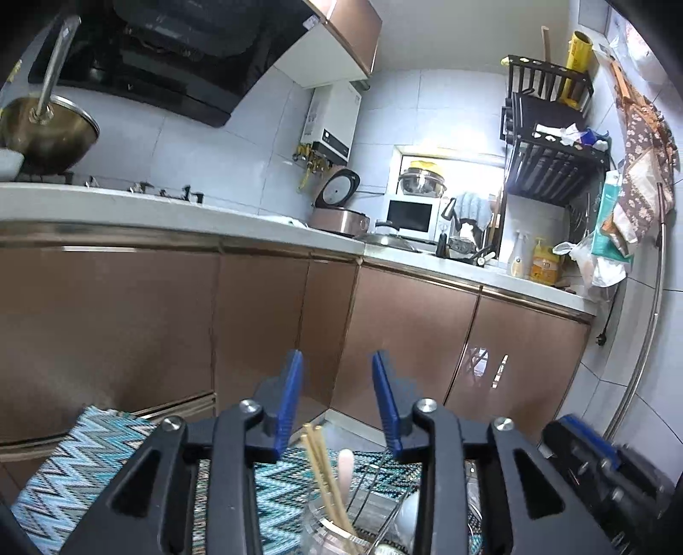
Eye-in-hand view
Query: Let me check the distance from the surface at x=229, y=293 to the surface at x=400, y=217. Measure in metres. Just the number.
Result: 1.15
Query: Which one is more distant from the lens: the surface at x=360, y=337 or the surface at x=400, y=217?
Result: surface at x=400, y=217
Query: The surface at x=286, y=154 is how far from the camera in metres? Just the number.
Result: 1.22
